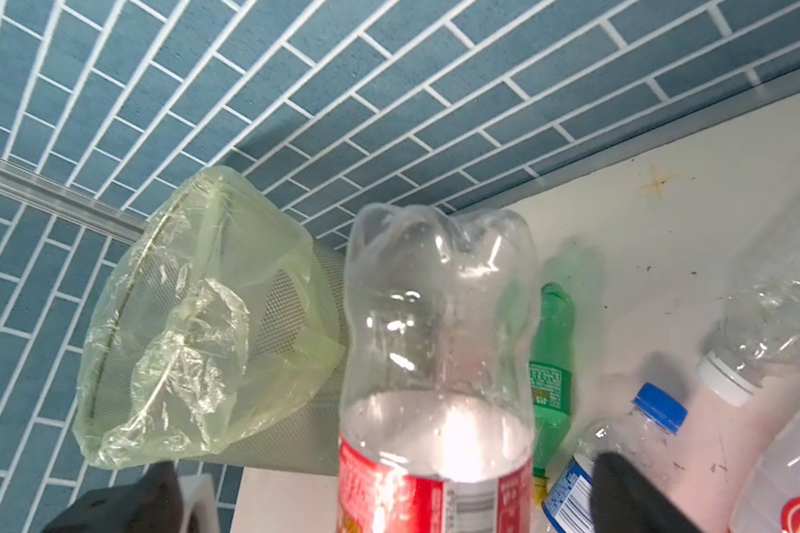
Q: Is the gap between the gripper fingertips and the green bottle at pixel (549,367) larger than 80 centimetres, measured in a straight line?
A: Nope.
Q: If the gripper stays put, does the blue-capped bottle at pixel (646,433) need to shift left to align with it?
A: Yep.
